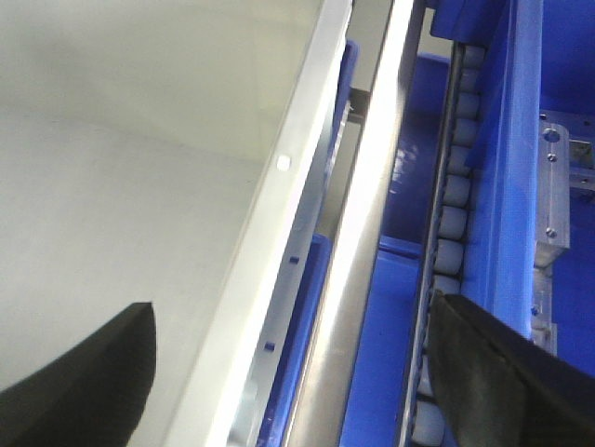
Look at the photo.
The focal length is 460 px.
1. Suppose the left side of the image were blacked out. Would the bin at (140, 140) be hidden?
yes
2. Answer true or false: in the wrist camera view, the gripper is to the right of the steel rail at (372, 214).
false
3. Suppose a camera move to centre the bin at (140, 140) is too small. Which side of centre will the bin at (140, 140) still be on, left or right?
left
